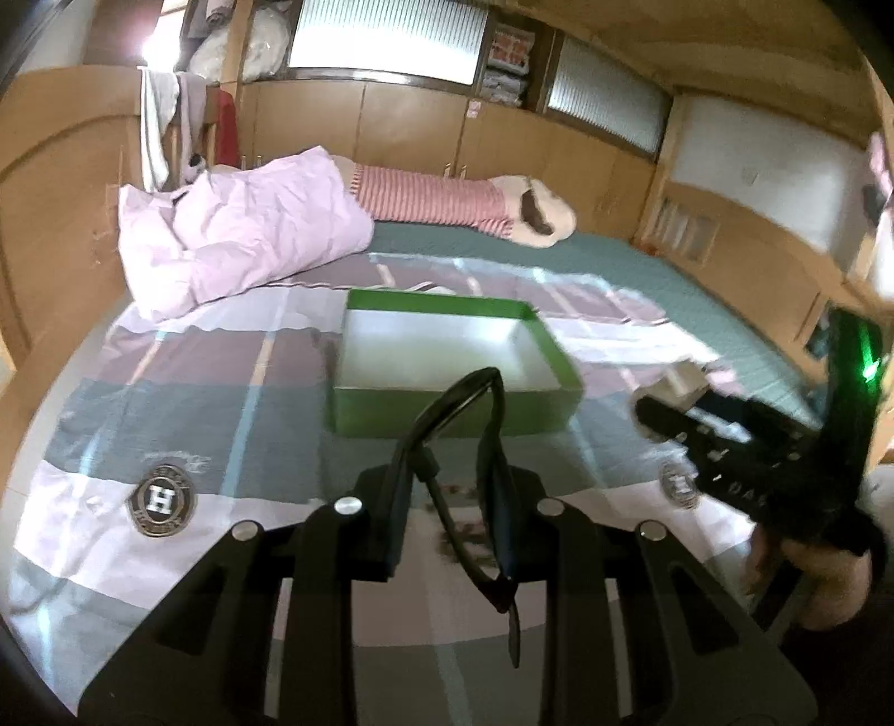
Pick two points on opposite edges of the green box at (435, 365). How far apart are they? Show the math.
Physical size ≈ 30.4 cm
Endpoints: (338, 362), (576, 371)
Apparent size = √((576 − 338)² + (371 − 362)²) = 238 px
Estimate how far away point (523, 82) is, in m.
1.191
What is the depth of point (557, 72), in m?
1.015
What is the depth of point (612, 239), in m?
1.493
